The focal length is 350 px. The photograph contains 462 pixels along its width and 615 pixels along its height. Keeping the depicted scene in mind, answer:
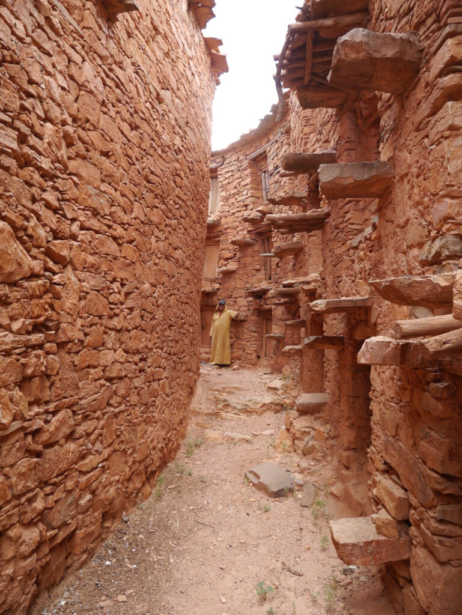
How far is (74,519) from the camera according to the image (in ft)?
8.24

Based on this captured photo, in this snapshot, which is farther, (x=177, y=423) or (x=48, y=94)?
(x=177, y=423)

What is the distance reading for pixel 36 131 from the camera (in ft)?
6.75

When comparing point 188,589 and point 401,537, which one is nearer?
point 401,537

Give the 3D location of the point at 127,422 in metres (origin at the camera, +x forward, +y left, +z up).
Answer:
(3.27, 0.97, -1.08)

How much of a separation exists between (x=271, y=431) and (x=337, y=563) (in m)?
3.05

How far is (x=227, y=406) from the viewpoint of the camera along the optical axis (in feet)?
22.6

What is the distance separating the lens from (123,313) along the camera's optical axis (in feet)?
10.3

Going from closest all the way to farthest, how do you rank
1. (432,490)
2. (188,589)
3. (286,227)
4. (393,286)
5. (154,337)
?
(393,286) → (432,490) → (188,589) → (154,337) → (286,227)

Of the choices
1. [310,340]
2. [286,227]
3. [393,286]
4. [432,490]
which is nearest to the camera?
[393,286]

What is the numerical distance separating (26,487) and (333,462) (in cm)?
393

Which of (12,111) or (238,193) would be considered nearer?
(12,111)

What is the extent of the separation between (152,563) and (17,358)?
2184 mm

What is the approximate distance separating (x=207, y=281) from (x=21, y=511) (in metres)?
10.8

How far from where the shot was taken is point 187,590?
2.77m

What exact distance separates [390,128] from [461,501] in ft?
8.88

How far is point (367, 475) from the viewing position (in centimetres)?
415

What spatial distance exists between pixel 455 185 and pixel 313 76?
3029 millimetres

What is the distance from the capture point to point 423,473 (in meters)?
2.16

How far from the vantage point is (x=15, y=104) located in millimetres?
1884

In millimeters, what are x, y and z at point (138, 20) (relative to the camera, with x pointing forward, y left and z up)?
(3396, 903, 2799)

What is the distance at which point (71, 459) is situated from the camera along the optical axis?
2.46 meters

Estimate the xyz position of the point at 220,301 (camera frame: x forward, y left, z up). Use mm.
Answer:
(11664, 362, 191)
